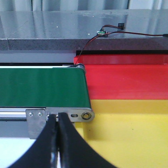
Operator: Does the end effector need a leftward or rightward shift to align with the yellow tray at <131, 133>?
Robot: right
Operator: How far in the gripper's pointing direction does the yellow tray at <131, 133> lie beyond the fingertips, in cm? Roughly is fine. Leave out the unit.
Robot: 16
